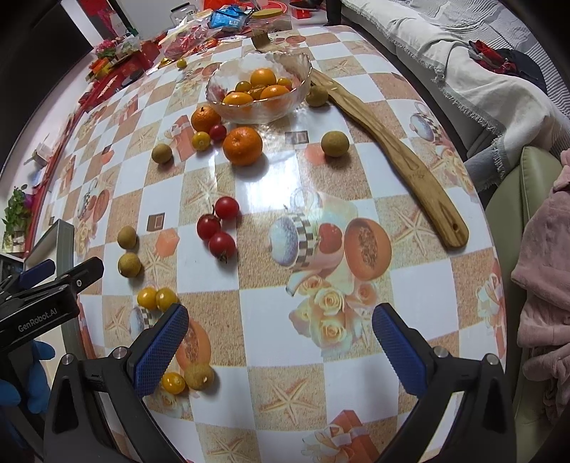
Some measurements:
Operator: depth of the counter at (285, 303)
Answer in a sentence.
Robot: The camera is separated from the counter by 169 mm.
Operator: Would a ruler show one of the cherry tomatoes as wider than 40 mm? Return a boolean.
Robot: False
